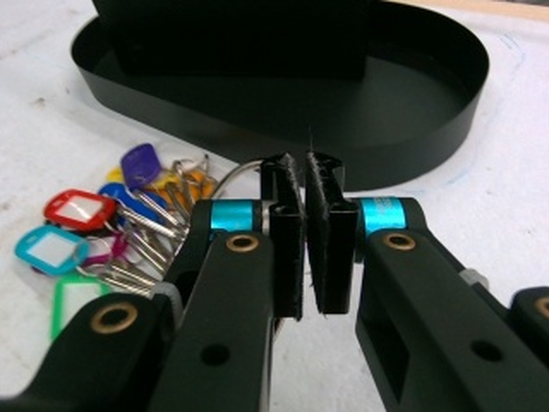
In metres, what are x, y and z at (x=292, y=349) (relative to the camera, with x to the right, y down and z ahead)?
(0.007, 0.055, 0.143)

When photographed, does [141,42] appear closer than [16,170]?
No

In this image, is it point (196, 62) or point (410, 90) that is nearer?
point (410, 90)

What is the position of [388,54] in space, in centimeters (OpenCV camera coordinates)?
(8.1, -10.8, 26.6)

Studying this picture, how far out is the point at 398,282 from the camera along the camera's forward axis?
0.212 ft

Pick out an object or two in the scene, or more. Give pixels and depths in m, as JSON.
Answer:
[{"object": "red tag", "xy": [78, 208], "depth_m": 0.189}, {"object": "light blue tag", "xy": [48, 249], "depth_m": 0.179}]

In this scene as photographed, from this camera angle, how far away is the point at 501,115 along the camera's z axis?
214mm

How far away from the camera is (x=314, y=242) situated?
0.10 meters

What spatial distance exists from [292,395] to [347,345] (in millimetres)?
27

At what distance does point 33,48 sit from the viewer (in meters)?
0.35

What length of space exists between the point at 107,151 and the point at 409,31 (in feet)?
0.71

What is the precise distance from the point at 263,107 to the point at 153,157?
8.0cm

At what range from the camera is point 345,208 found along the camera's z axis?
0.09m

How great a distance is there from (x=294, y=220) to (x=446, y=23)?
21.3cm

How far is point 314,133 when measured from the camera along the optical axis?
0.22 meters

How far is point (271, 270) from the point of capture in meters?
0.07

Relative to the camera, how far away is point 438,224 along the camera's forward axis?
6.76 inches

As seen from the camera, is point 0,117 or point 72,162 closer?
point 72,162
